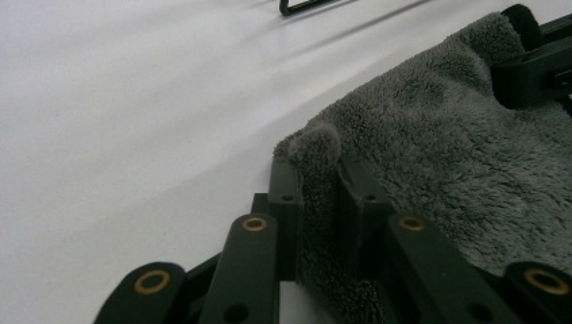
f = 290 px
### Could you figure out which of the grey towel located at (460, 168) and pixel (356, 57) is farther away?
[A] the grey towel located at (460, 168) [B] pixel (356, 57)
B

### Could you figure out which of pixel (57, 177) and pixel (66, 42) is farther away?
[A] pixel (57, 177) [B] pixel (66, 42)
B

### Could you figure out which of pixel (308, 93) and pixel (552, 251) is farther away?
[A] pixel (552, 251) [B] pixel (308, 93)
B

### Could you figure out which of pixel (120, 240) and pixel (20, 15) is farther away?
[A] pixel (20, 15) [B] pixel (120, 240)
A

